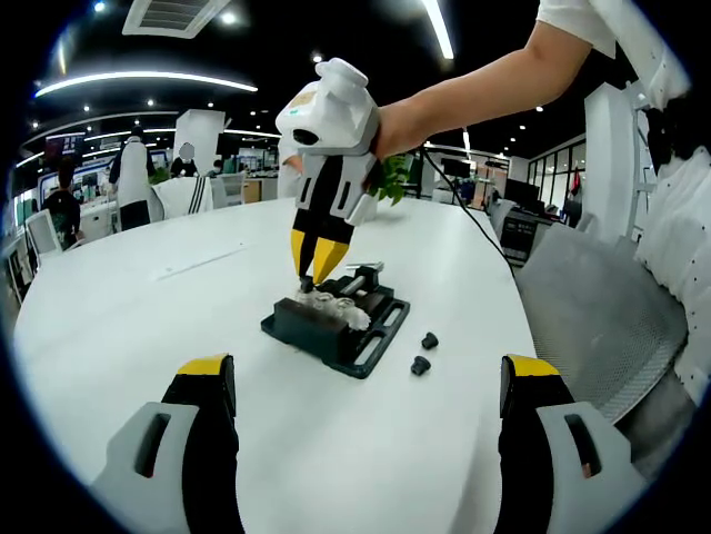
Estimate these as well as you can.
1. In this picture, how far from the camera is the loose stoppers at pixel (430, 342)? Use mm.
It's about 244 millimetres away.
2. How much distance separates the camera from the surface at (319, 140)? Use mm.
It's about 177 millimetres away.
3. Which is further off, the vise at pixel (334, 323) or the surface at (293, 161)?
The surface at (293, 161) lies farther out.
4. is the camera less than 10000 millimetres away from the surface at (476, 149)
yes
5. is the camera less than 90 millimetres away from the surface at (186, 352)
no
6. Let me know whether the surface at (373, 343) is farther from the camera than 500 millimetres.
no
